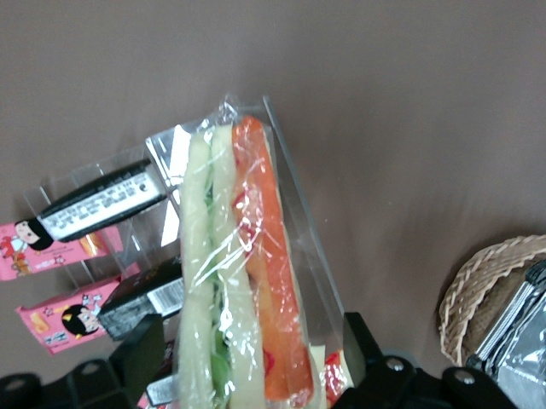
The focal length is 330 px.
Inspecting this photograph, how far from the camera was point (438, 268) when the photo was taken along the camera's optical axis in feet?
1.301

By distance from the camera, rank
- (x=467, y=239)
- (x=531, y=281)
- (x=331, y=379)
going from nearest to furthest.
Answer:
(x=331, y=379) < (x=531, y=281) < (x=467, y=239)

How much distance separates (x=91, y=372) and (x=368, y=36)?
351 millimetres

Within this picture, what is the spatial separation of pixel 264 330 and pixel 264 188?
0.217 feet

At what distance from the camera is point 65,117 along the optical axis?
32.4 centimetres

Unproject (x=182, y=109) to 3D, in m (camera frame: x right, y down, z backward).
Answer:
(-0.095, -0.096, -0.331)

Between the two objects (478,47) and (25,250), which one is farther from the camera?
(478,47)

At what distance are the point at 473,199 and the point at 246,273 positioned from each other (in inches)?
13.38

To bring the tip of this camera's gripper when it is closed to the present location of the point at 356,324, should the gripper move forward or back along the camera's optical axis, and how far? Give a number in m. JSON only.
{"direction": "back", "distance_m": 0.030}

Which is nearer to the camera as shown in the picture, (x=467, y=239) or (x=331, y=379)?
(x=331, y=379)

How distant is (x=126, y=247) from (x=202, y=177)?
0.650ft

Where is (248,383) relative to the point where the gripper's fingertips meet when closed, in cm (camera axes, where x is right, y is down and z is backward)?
(0.0, 1.1, 3.7)

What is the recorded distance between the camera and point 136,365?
0.371 feet

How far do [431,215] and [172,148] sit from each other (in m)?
0.300

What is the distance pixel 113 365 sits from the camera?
0.345 ft

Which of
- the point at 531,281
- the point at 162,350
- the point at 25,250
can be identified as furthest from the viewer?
the point at 531,281

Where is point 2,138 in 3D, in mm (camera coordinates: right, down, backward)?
(-274, -66, -325)

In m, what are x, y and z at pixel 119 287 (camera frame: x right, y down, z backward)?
(-0.119, 0.063, -0.247)

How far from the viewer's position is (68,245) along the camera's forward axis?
0.949 ft

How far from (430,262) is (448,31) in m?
0.255

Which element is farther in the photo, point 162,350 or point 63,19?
point 63,19

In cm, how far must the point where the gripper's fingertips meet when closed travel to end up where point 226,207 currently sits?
5.4

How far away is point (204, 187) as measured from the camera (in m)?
0.163

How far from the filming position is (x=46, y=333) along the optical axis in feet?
1.004

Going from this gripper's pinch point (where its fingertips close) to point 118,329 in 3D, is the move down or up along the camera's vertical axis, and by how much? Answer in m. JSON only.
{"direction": "down", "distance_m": 0.033}

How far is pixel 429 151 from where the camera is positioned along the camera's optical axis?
36.0 cm

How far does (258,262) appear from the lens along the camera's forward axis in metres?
0.144
